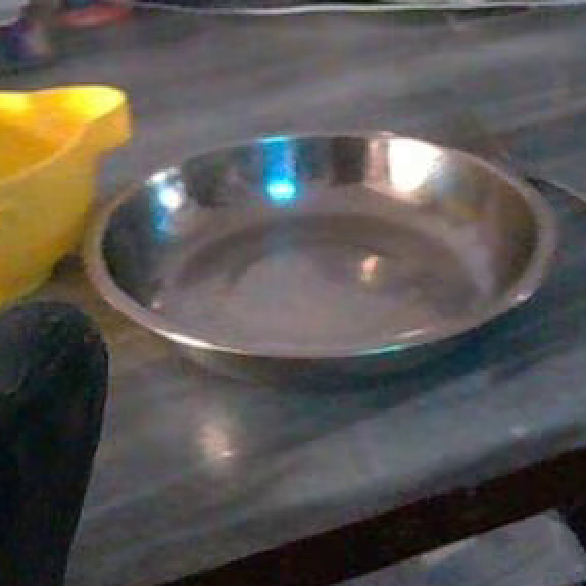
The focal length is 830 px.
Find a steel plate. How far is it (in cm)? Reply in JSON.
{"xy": [323, 248], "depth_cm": 32.1}
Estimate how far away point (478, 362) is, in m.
0.266
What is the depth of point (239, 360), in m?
0.236
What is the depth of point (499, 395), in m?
0.254
